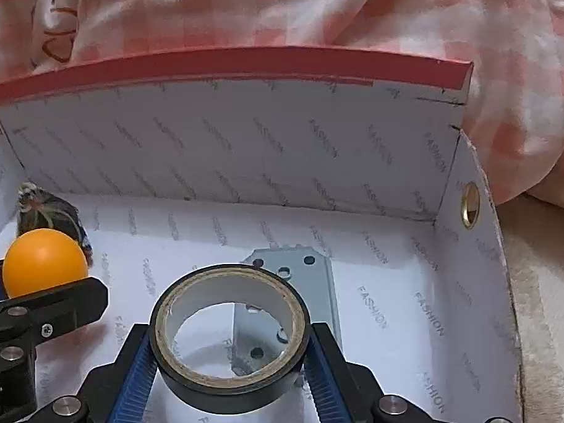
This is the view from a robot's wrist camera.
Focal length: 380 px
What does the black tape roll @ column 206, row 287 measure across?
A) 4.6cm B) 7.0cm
A) 4.6cm
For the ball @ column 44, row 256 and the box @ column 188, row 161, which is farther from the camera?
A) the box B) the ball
A) the box
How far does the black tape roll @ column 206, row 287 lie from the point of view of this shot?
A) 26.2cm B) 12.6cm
B) 12.6cm
